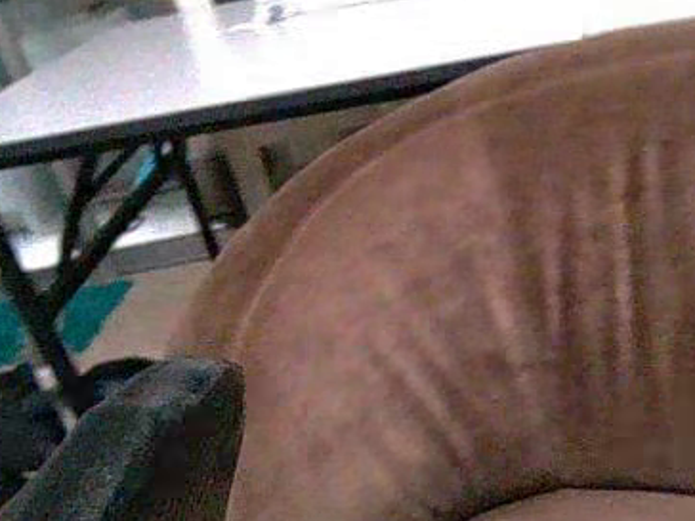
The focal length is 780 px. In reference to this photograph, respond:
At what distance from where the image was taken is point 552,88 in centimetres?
63.8

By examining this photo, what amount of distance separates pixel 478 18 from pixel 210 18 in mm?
567

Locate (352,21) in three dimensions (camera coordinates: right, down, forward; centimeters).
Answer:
(0.8, -29.9, 100.7)

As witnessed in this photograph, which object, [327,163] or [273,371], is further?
[327,163]

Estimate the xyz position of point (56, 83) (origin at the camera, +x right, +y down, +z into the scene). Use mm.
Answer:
(-379, -231, 1090)

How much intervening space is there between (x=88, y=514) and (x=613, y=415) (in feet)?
2.026

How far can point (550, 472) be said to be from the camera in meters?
0.664

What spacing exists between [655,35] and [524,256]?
214 mm

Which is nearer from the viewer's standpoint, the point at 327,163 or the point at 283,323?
the point at 283,323

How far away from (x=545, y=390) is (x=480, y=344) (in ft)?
0.228

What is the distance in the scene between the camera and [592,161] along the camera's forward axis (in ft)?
2.005

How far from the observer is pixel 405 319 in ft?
2.028

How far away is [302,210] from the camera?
642 mm

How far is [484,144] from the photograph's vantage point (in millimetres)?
644

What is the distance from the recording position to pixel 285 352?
1.933ft

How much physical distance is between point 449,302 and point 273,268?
0.142m

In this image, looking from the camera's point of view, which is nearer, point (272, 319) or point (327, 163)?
point (272, 319)

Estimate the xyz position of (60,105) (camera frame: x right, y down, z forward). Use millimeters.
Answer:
(-326, -175, 947)

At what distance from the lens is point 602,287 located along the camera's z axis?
0.608 metres

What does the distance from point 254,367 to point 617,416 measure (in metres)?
0.298

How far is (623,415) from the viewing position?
2.032 feet
